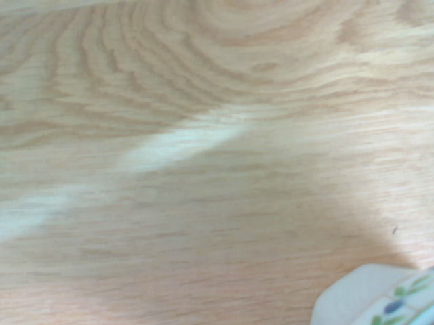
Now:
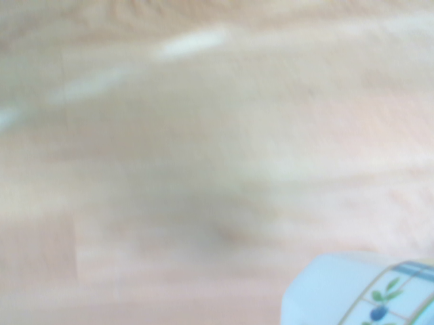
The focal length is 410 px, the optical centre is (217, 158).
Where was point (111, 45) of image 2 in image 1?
[59, 152]
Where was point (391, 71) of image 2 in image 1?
out of view
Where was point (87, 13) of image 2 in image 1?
[17, 100]
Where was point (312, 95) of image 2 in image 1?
[390, 232]
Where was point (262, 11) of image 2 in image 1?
[307, 94]
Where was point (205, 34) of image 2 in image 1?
[215, 133]
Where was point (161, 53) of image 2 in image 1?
[143, 164]
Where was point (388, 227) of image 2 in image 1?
out of view
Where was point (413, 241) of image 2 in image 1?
out of view
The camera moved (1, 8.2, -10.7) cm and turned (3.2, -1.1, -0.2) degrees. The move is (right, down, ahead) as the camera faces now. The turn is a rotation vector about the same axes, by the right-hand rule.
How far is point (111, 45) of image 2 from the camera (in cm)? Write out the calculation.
In image 1: (59, 152)
Lens distortion: small
Corrected for the turn = (59, 152) rotated by (-3.2, 1.1, 0.2) degrees = (68, 174)
Disparity in y = 174 − 45 = 129 px
Pixels from centre = 174 − 158 = 16 px
Depth = (focal length × move down − pixels from centre × move ahead) ÷ disparity = (410 × 8.2 − 16 × (-10.7)) ÷ 129 = (3362 − (-171.2)) ÷ 129 = 3533.2 ÷ 129 = 27.4 cm
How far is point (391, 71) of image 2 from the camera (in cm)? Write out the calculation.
In image 1: out of view, so can't triangulate
Depth by eye ≈ 27.4 cm
